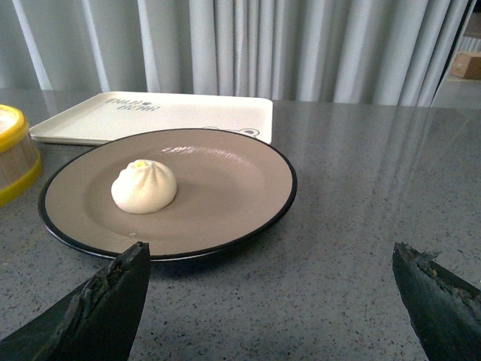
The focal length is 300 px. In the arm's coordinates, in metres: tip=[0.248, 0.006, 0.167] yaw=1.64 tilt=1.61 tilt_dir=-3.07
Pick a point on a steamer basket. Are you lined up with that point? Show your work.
Steamer basket: pixel (20, 163)
Spot straight below the gripper: below the picture
Gap right in the picture ≈ -0.256 m
Gap up in the picture ≈ 0.224 m
Picture right, in the arm's axes = (cos(yaw), sin(yaw)) = (cos(1.64), sin(1.64)) = (-0.069, 0.998)
Picture up, in the arm's axes = (-sin(yaw), cos(yaw)) = (-0.998, -0.069)
Move = gap right · picture right + gap up · picture up = -0.256 · (-0.069, 0.998) + 0.224 · (-0.998, -0.069) = (-0.206, -0.271) m
New position = tip + move = (0.248, 0.006) + (-0.206, -0.271) = (0.042, -0.265) m
Length of the move = √((-0.206)² + (-0.271)²) = 0.340 m
Lined up (within 0.02 m)? 0.340 ≥ 0.02, so no
